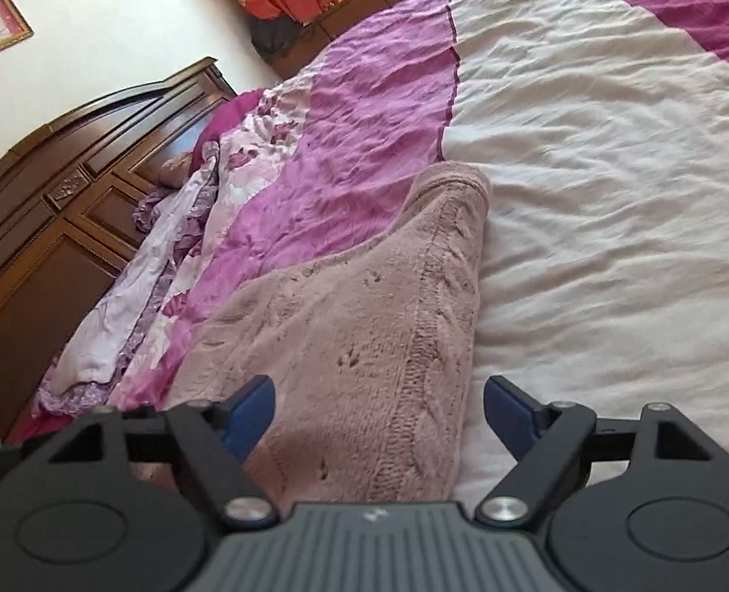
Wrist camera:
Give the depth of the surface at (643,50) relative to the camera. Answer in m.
~0.300 meters
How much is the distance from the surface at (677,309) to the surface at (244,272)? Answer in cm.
~52.4 centimeters
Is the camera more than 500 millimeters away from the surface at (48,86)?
yes
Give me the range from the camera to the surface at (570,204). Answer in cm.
~24.1 centimeters
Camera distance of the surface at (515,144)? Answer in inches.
~13.2 inches
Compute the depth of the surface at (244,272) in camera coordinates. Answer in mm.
~579 millimeters
